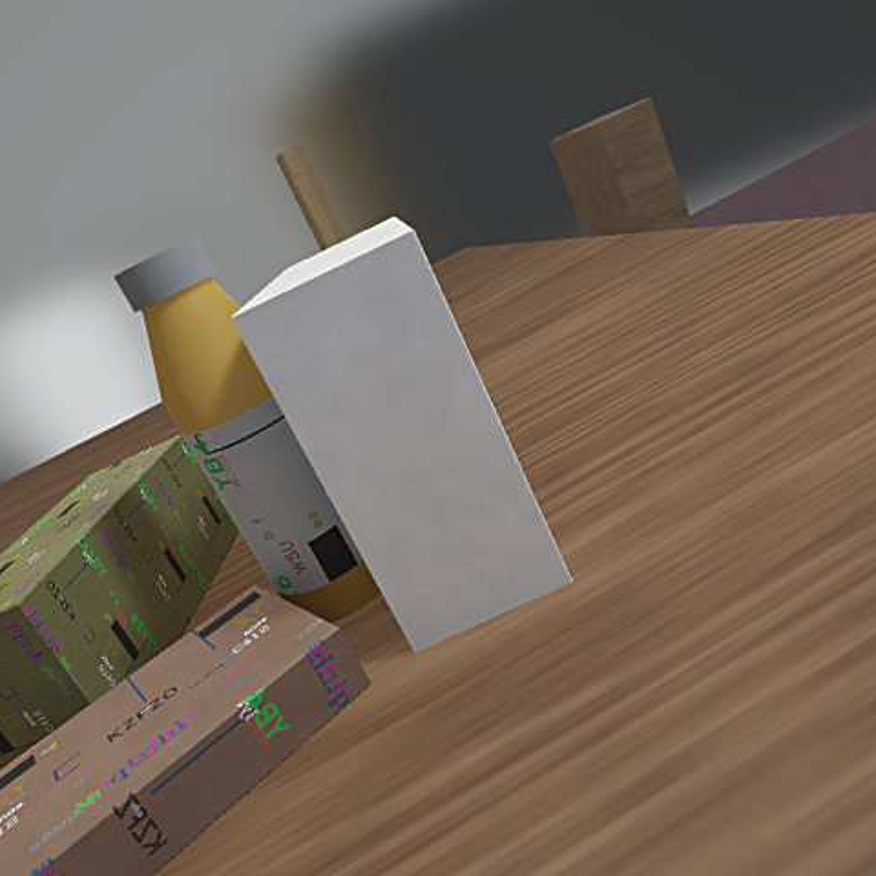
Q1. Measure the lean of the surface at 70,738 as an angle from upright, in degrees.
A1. 90

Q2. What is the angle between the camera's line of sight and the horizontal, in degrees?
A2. 18

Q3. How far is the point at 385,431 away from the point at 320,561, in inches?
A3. 3

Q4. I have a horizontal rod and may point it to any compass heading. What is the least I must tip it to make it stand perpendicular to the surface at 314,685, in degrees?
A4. 0

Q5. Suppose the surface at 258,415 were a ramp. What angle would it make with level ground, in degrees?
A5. 90

